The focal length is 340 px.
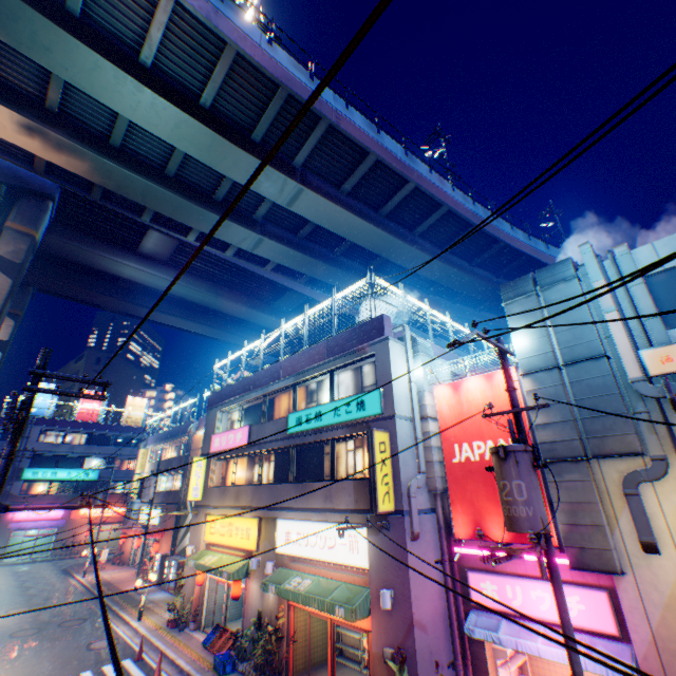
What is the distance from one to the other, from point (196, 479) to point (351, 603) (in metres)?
13.8

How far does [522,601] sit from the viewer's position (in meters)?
9.56

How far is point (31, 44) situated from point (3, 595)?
35.4 meters

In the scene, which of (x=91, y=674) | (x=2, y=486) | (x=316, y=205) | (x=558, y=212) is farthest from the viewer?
(x=558, y=212)

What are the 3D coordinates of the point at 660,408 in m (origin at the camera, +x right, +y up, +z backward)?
(7.75, -1.69, -8.12)

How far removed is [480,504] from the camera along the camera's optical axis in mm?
10461

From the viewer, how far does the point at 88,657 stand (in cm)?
1516

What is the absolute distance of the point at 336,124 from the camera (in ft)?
60.3

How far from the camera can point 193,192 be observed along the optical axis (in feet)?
71.2

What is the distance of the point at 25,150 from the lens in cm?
1967

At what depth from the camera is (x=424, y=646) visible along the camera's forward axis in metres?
9.40

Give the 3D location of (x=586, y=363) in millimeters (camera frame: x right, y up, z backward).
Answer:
(6790, -706, -9227)

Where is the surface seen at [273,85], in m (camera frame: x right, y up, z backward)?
(-3.23, 12.58, -16.81)

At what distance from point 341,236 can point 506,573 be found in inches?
815

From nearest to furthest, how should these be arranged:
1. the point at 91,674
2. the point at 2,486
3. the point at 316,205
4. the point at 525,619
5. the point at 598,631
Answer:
the point at 2,486 → the point at 598,631 → the point at 525,619 → the point at 91,674 → the point at 316,205

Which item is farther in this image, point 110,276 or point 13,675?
point 110,276

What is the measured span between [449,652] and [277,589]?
6173 millimetres

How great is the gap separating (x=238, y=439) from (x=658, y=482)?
17.4 metres

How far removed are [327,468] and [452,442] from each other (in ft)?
18.0

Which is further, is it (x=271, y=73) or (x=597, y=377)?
(x=271, y=73)

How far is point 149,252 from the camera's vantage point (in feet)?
96.4

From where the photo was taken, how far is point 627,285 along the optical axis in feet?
30.3

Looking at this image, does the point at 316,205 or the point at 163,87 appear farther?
the point at 316,205
